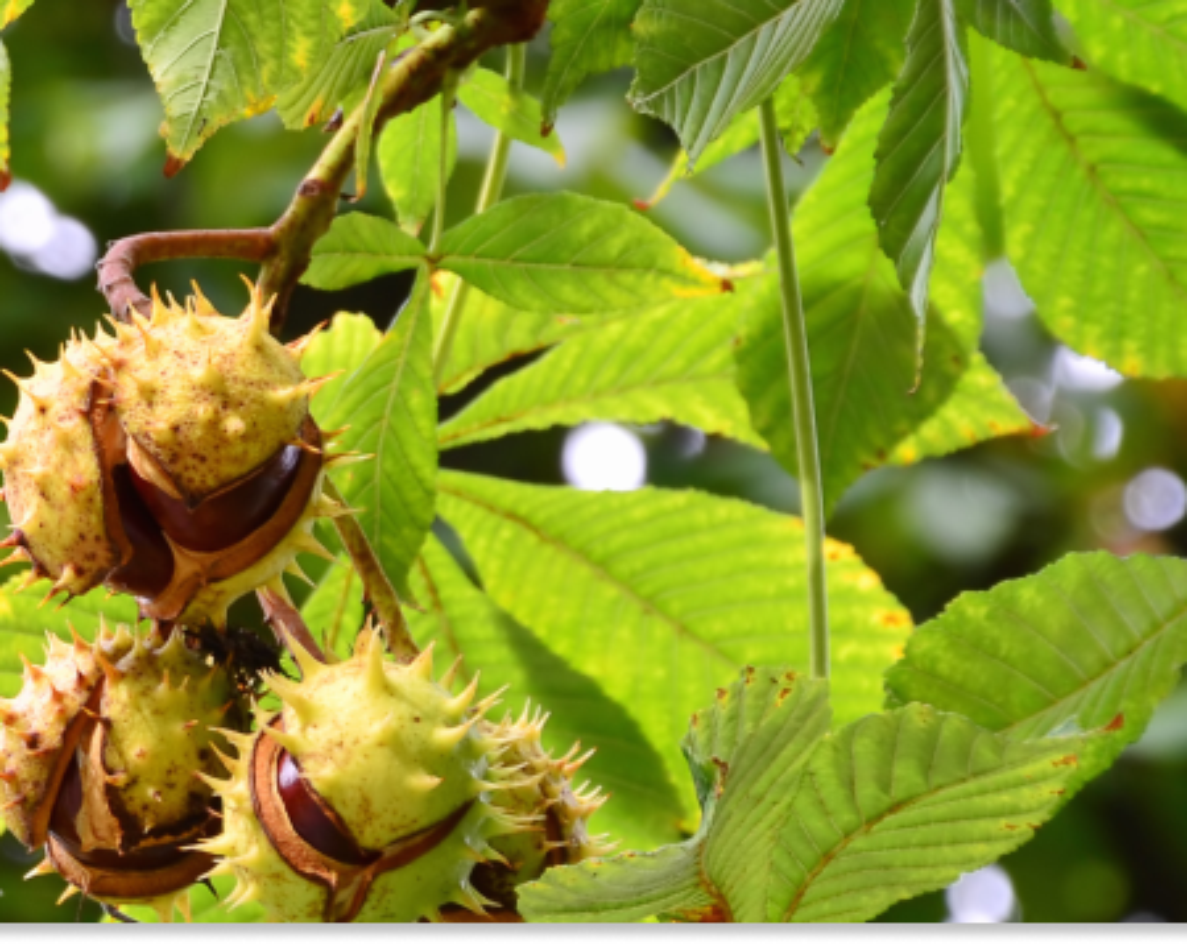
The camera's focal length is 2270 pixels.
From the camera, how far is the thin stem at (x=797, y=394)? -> 47.7cm
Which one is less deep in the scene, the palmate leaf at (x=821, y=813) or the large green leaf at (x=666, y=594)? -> the palmate leaf
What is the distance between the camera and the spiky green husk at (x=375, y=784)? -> 38.6cm
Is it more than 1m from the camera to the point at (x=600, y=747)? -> no
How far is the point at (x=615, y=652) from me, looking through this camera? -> 54.3cm
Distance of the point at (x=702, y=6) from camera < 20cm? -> no
